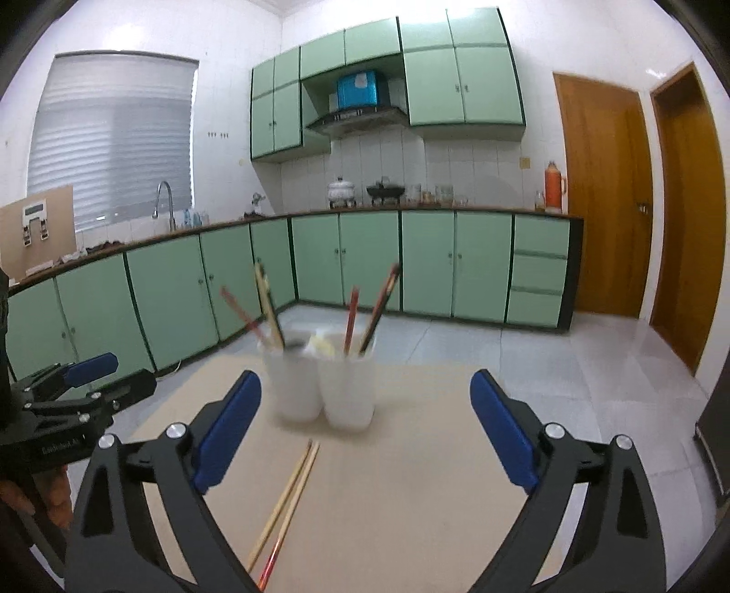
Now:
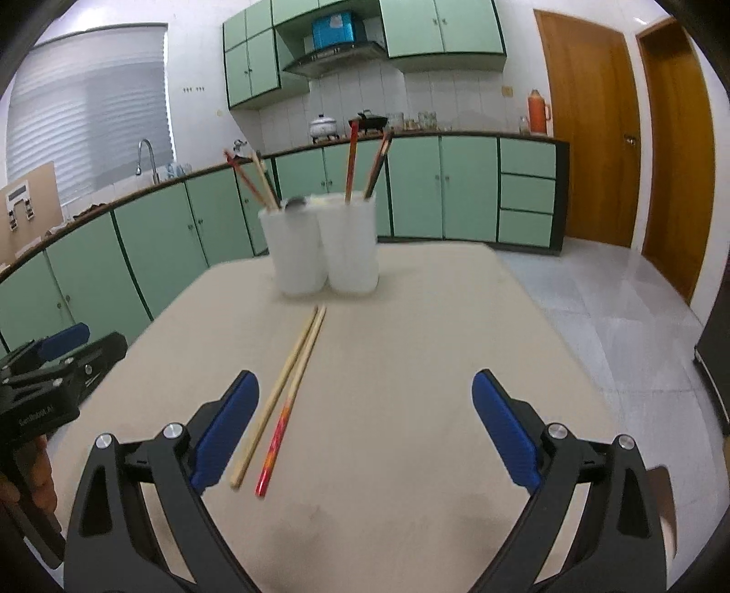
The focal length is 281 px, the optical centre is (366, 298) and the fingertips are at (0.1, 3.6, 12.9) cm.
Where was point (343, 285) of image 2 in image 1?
[338, 420]
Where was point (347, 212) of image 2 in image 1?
[345, 363]
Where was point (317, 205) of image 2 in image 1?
[318, 346]
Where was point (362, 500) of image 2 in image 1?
out of view
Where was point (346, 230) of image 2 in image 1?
[343, 377]
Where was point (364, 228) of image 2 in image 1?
[359, 378]
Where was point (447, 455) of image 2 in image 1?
out of view
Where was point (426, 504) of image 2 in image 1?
out of view
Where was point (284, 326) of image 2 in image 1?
[281, 455]
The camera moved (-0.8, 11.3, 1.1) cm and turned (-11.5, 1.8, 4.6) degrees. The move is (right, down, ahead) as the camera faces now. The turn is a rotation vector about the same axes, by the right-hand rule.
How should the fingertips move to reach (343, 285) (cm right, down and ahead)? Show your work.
Same point in image 1: (338, 420)
Lens distortion: too large to triangulate
Depth ≈ 37.4 cm
Right of the camera = (x - centre x) · depth / focal length = (343 - 366) · 37.4 / 281 = -3.1 cm
Down from the camera = (y - centre y) · depth / focal length = (285 - 298) · 37.4 / 281 = -1.7 cm
From the fingertips = (right, down, depth) - fingertips = (-3.1, -1.7, 37.4) - (0.1, 3.6, 12.9) = (-3.2, -5.3, 24.5) cm
Is that point where the fingertips would close? no
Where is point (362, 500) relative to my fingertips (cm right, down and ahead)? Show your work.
Same point in image 1: out of view, so can't triangulate
Depth ≈ 14.3 cm
Right of the camera ≈ -0.2 cm
Down from the camera ≈ 12.7 cm
From the fingertips = (right, down, depth) - fingertips = (-0.2, 12.7, 14.3) - (0.1, 3.6, 12.9) = (-0.3, 9.1, 1.4) cm
Is that point where the fingertips would close? no
